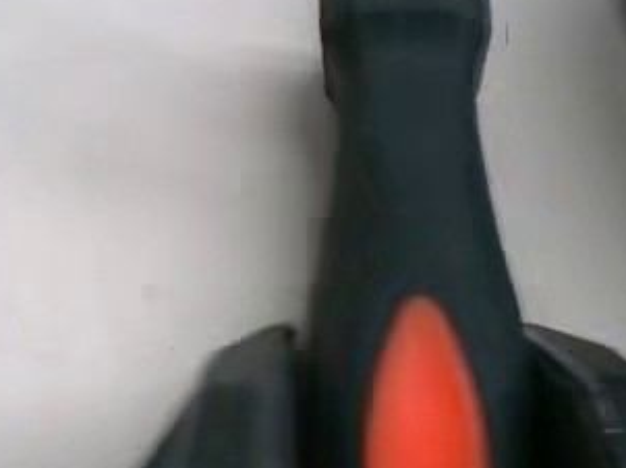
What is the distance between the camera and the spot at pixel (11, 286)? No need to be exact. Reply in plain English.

103 mm or so.

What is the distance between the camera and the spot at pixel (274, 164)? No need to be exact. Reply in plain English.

111 mm or so.

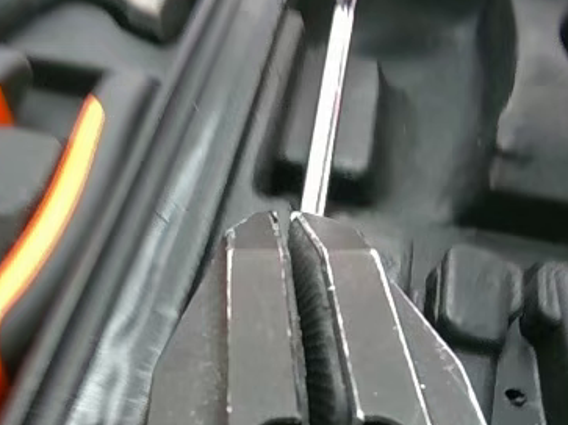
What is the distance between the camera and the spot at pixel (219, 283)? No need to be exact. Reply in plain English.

70 mm or so.

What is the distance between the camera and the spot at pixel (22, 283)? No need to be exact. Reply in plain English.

93 mm or so.

